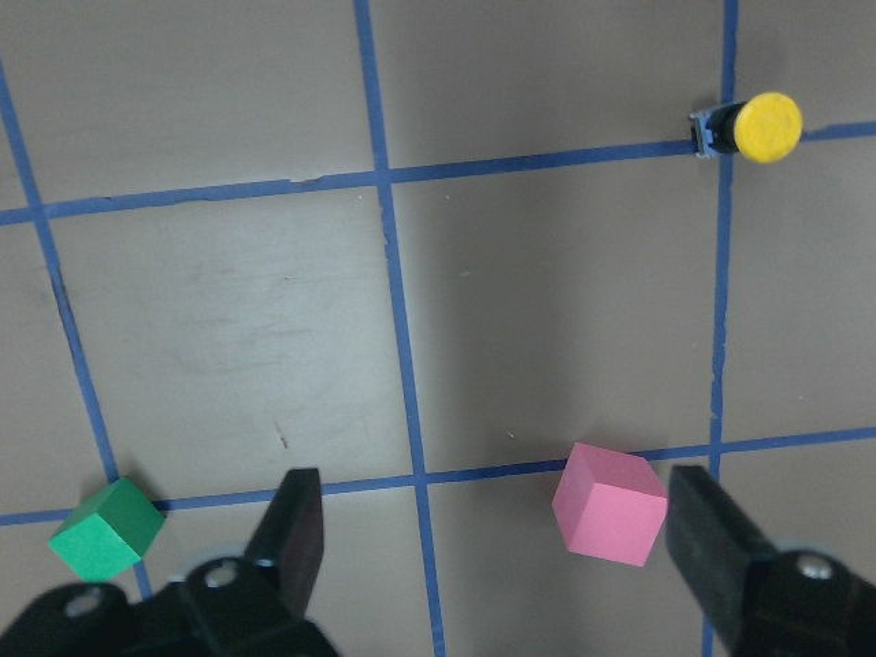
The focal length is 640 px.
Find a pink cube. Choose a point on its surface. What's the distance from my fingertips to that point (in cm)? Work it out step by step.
Where the fingertips would meet: at (495, 481), depth ≈ 15.9 cm
Pink cube: at (609, 500), depth ≈ 45.9 cm
Ahead = object depth − fingertip depth = 45.9 − 15.9 = 30.0 cm
Right of the fingertips ≈ 10.4 cm
Down from the fingertips ≈ 8.6 cm
Total distance = √(ahead² + right² + down²) = √(30.0² + 10.4² + 8.6²) = 32.9 cm
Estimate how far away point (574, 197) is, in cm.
45.3
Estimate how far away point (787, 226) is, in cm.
46.6
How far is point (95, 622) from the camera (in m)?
0.09
